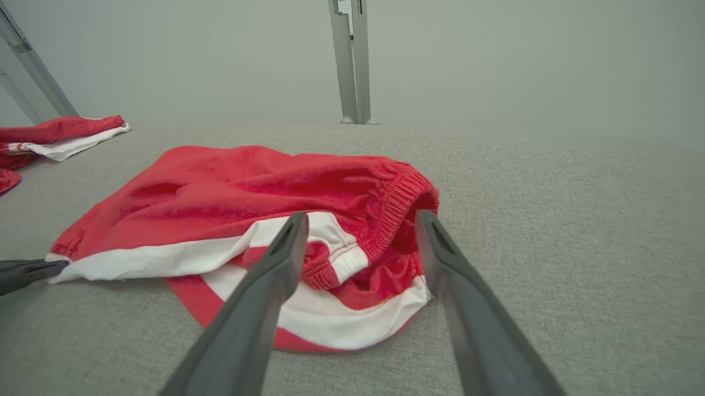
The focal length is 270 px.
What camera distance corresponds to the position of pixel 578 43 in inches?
19.16

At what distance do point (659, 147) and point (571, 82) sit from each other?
30.4 cm

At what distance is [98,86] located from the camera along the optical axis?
819 mm

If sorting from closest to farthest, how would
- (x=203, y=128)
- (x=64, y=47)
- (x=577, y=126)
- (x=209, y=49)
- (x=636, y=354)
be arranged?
(x=636, y=354) < (x=203, y=128) < (x=577, y=126) < (x=209, y=49) < (x=64, y=47)

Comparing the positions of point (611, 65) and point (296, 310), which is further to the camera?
point (611, 65)

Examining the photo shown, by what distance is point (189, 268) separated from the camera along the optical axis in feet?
0.58

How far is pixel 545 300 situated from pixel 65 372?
307 mm

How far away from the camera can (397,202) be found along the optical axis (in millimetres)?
160

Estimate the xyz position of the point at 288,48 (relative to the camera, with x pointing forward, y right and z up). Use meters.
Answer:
(0.629, -0.149, 0.345)

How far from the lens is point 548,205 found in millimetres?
230

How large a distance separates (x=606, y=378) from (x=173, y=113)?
1031mm

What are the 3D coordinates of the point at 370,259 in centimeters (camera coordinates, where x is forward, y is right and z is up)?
(16.0, 1.1, -3.7)

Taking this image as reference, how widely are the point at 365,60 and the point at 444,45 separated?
16.7 centimetres

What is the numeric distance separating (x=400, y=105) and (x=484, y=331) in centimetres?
63.7

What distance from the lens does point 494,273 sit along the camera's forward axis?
0.606 ft

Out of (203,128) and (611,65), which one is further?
(611,65)

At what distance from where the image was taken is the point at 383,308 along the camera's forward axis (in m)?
0.15

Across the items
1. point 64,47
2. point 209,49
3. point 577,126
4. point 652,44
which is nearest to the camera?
point 652,44

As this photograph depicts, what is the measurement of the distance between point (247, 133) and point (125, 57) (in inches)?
26.39

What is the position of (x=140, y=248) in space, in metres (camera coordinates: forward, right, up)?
(0.182, -0.145, -0.036)

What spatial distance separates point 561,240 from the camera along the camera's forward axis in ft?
0.66

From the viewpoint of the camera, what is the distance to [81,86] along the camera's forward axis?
32.82 inches

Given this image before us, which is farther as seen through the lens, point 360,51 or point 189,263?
point 360,51
